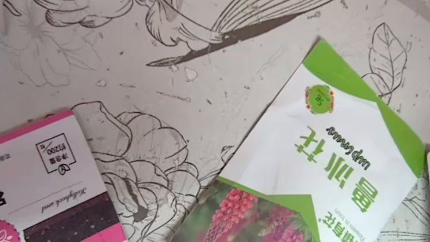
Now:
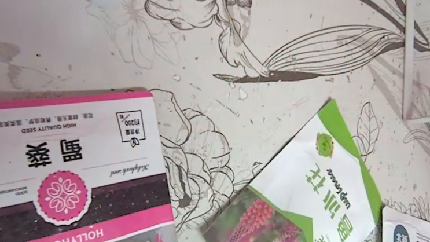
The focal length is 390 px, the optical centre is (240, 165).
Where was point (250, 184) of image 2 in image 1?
[220, 175]
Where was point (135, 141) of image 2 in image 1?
[64, 168]
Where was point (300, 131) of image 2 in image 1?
[279, 93]
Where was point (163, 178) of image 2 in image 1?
[105, 197]
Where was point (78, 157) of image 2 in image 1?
[1, 202]
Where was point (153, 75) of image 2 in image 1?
[73, 90]
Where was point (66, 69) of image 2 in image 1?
out of view
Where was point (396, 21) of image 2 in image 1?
out of view
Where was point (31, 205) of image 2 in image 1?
out of view
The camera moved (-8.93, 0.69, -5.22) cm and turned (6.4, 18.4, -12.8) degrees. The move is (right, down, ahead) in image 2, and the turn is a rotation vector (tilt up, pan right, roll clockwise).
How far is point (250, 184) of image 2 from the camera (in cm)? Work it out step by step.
Match in image 1: (220, 175)
Lens distortion: small
Corrected for the turn = (220, 175) rotated by (-6.4, -18.4, 12.8) degrees = (81, 201)
Parallax in x = 81 − 250 = -169 px
Pixels from centre = 81 − 240 = -159 px
Depth = (focal length × move right − pixels from centre × move ahead) / parallax = (390 × (-8.93) − (-159) × (-5.22)) / (-169) = (-3482.7 − 829.98) / (-169) = -4312.68 / (-169) = 25.5 cm
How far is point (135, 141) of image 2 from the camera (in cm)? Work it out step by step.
Match in image 1: (64, 168)
Lens distortion: small
Corrected for the turn = (64, 168) rotated by (-6.4, -18.4, 12.8) degrees = (-120, 153)
Parallax in x = -120 − 135 = -255 px
Pixels from centre = -120 − 240 = -360 px
Depth = (focal length × move right − pixels from centre × move ahead) / parallax = (390 × (-8.93) − (-360) × (-5.22)) / (-255) = (-3482.7 − 1879.2) / (-255) = -5361.9 / (-255) = 21.0 cm
